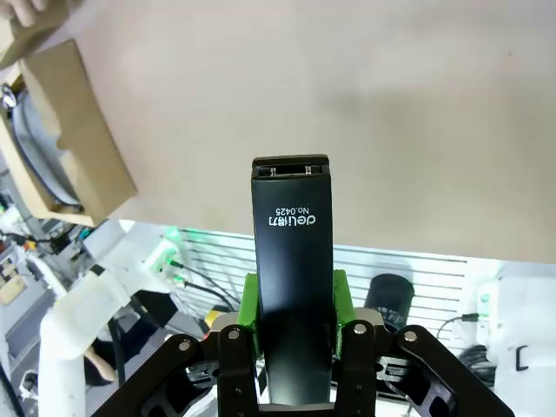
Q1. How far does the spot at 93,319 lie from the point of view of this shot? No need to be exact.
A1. 55 cm

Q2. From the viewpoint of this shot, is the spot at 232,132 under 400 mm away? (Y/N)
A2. Y

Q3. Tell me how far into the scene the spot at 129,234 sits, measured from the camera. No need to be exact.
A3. 72 cm

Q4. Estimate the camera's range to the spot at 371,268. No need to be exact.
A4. 52 cm

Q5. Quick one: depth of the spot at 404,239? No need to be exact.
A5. 28 cm

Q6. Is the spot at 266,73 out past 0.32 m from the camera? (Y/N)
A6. N

